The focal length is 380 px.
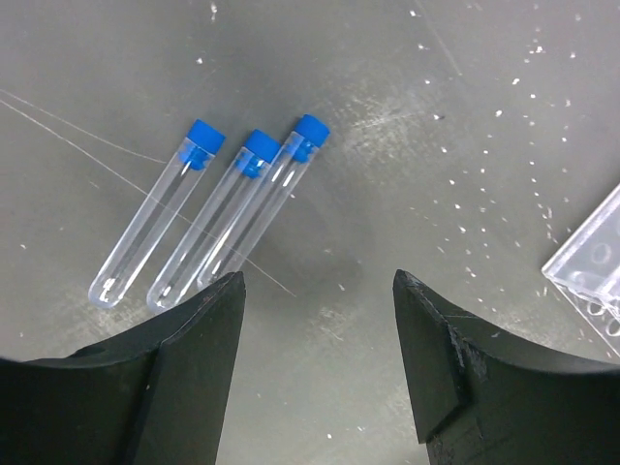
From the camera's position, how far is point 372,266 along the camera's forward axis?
0.577 ft

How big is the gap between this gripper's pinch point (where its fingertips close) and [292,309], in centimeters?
3.1

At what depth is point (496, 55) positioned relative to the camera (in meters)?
0.167

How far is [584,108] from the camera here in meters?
0.179

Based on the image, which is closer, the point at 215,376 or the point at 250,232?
the point at 215,376

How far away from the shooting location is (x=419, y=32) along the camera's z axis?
0.159 meters

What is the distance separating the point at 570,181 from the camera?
0.186 m

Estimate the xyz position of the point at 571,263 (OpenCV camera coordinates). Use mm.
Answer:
(132, 15, 193)

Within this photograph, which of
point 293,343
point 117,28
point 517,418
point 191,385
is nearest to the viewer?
point 517,418

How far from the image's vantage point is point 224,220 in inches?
6.26

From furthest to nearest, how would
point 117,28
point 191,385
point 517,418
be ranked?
1. point 117,28
2. point 191,385
3. point 517,418

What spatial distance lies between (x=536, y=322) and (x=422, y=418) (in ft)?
0.413

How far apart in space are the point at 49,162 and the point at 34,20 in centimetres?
5.0

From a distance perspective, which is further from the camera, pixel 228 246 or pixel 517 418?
pixel 228 246

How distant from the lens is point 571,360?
0.067m

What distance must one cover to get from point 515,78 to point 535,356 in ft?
0.486

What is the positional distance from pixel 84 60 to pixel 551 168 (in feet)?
0.683

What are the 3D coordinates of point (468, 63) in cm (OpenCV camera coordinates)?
(6.7, -7.5, 16.5)

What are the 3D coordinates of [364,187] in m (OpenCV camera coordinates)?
(0.022, -0.020, 0.168)

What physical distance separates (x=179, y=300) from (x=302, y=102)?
99 mm

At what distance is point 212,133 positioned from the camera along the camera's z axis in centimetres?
14.2

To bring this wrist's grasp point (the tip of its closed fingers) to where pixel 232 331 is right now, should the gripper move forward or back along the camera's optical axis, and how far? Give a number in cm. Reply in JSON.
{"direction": "back", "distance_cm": 2.1}

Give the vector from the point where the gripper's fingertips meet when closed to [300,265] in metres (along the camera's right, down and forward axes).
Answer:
(-0.007, -0.005, 0.020)

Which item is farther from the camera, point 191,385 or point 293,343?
point 293,343

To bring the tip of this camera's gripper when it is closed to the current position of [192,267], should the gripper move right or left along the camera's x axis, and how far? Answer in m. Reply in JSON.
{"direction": "left", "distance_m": 0.053}

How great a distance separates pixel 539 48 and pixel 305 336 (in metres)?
0.169

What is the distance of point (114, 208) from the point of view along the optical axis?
151 millimetres
